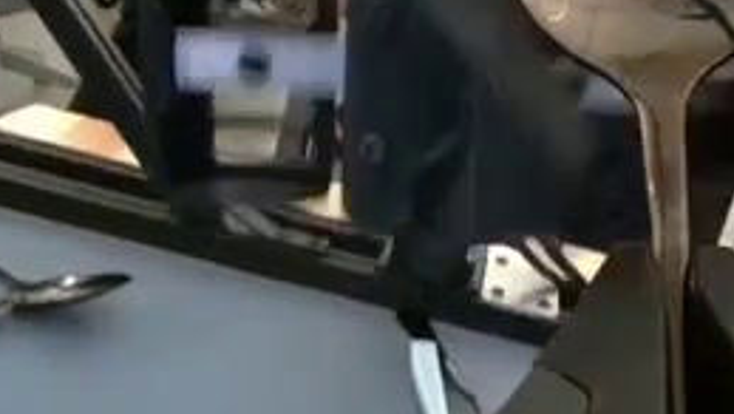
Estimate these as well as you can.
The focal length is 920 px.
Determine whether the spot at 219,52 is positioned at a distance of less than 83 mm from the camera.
no
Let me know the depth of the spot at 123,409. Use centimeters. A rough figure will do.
45 cm
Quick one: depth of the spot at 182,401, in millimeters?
465 mm
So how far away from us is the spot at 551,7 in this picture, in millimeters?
106 mm
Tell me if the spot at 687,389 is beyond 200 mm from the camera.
no
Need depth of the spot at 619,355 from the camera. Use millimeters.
74 mm
